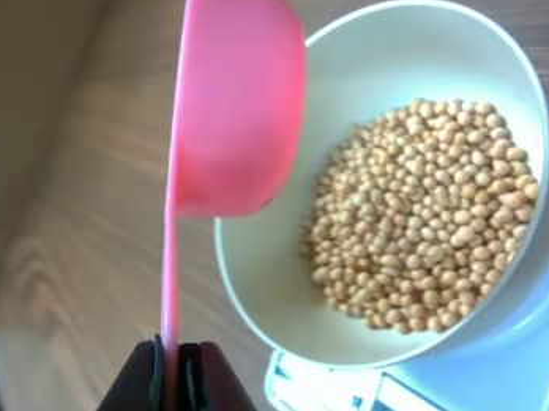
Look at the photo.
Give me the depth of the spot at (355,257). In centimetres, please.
Approximately 28.1 centimetres.
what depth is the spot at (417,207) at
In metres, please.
Maybe 0.263 metres.
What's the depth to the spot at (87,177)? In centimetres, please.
70.8 centimetres.
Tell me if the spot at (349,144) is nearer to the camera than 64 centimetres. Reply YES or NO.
YES.
